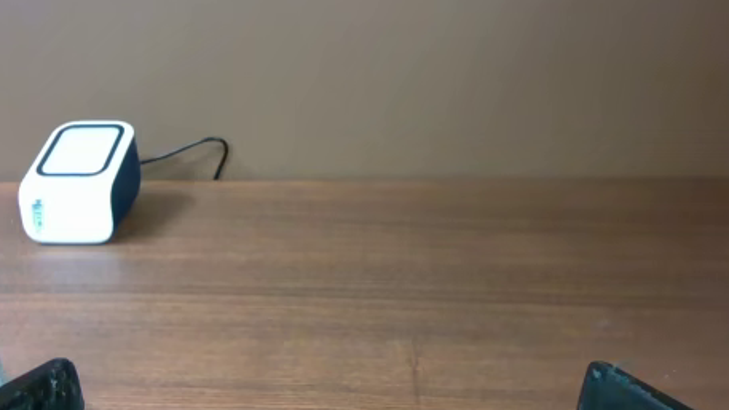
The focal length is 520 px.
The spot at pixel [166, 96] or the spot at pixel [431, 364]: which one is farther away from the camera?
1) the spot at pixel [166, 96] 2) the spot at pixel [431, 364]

1

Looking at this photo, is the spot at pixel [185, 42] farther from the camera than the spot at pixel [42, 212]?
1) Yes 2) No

1

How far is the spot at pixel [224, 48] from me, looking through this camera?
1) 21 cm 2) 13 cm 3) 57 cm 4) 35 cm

3

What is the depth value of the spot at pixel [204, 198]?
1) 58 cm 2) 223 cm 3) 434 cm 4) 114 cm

1

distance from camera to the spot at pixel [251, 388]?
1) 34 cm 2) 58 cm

1

